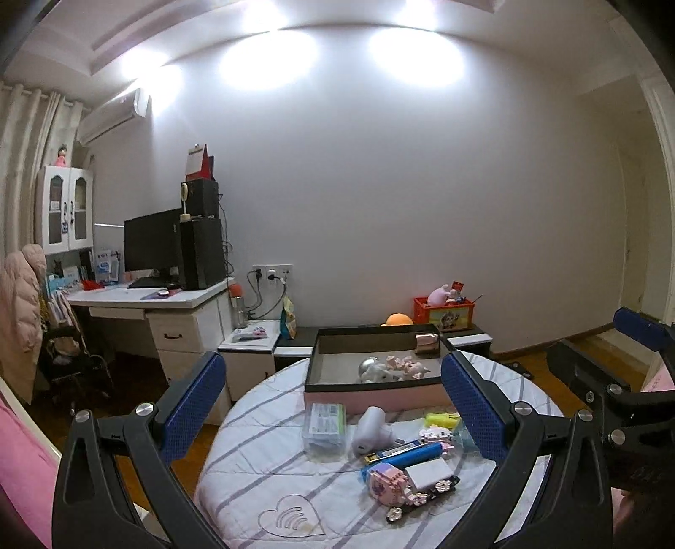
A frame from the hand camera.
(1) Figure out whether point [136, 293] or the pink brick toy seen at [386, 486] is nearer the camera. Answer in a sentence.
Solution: Of the pink brick toy seen at [386, 486] and point [136, 293], the shallower in depth is the pink brick toy seen at [386, 486].
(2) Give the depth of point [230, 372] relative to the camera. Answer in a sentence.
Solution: From the viewpoint of this photo, point [230, 372] is 124.0cm away.
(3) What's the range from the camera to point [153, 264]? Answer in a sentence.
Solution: Point [153, 264] sits 135.8cm from the camera.
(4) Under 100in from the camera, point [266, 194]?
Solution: Yes.
